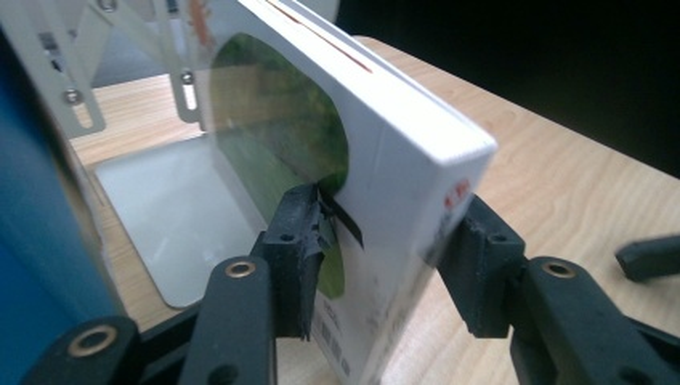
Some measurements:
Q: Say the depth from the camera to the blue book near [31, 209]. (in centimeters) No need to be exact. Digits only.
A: 9
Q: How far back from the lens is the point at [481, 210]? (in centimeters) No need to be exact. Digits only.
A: 8
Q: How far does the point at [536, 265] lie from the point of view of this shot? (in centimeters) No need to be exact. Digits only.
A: 7
